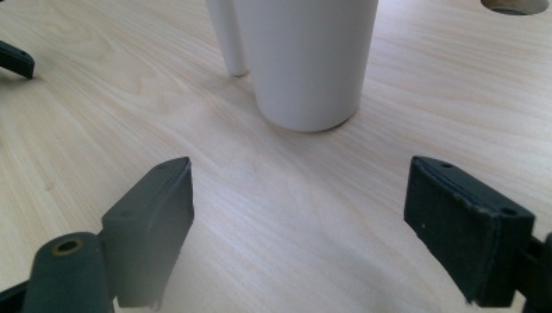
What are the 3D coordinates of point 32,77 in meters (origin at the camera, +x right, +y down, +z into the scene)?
(-0.228, -0.074, 0.280)

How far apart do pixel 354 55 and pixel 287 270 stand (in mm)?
111

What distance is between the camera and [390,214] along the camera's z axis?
15.4 cm

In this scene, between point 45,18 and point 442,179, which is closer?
point 442,179

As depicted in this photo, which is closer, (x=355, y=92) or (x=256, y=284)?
(x=256, y=284)

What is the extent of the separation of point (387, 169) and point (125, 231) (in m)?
0.143

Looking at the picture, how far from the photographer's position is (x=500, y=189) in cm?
15.6

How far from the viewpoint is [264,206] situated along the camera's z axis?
16.4 centimetres

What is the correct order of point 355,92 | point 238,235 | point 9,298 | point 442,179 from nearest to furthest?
point 9,298 → point 442,179 → point 238,235 → point 355,92

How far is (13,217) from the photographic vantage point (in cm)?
17.7

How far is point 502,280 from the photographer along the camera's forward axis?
0.222 ft

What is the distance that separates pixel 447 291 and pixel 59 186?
8.73 inches

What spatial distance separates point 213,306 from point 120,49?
0.265m

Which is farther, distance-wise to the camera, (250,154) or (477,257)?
(250,154)

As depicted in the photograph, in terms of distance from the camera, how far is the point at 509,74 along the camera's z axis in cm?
21.0

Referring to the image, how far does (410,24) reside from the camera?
26.4 centimetres

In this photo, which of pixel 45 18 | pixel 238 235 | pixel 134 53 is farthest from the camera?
pixel 45 18

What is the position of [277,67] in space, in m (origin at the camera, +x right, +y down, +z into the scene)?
(0.001, -0.046, 0.158)

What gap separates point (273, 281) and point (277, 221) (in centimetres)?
3.0

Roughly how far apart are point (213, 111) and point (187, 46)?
101 mm

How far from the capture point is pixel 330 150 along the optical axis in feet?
0.604

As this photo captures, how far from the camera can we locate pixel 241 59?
22.7 cm

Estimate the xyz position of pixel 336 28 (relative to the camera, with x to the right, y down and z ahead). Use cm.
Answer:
(2.7, -5.8, 13.8)
